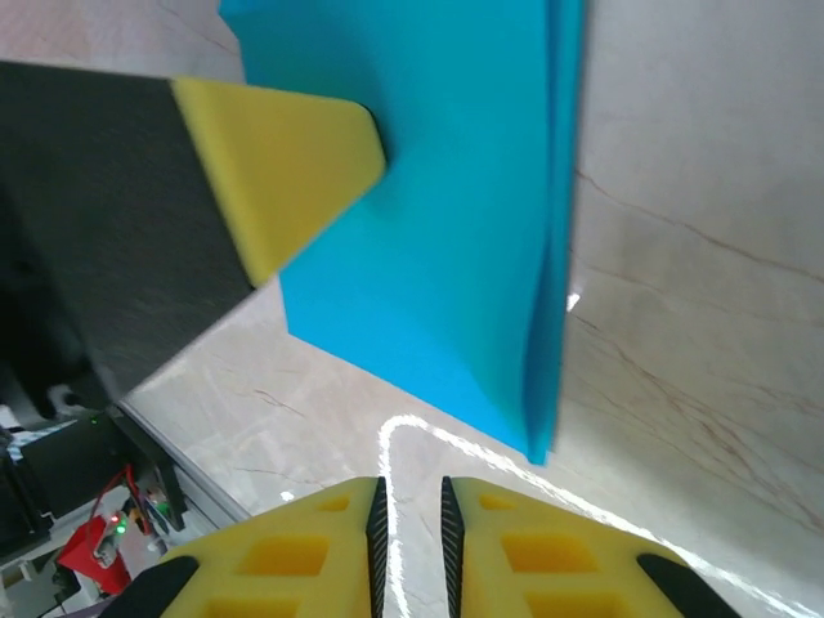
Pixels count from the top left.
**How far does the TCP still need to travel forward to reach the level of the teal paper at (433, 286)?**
37 mm

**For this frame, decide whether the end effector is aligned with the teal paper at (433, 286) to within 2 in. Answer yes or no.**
yes

